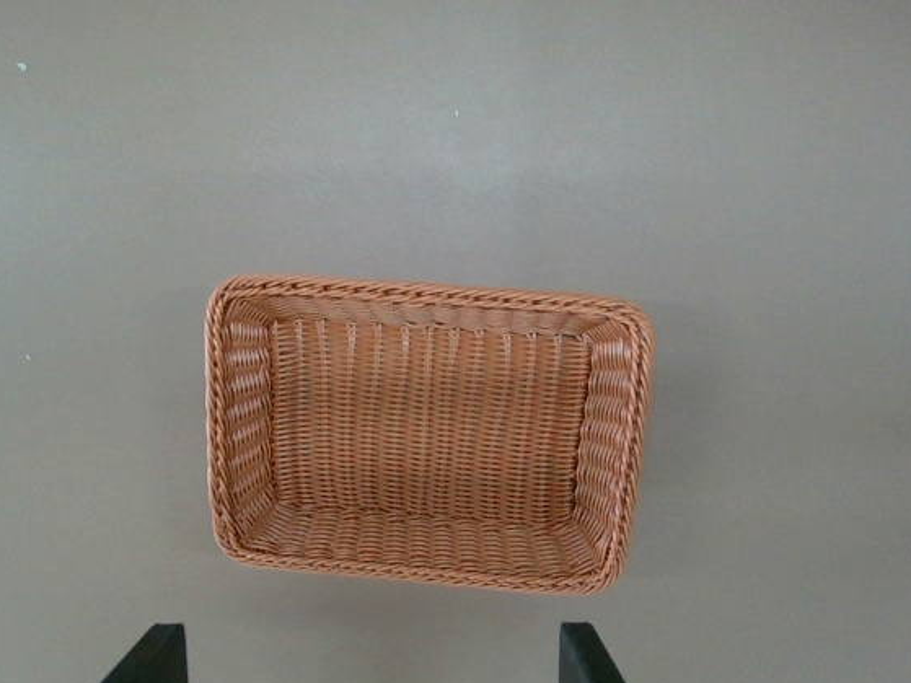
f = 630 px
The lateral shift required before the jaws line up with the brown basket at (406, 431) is 3 mm right.
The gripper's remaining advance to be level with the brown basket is 398 mm.
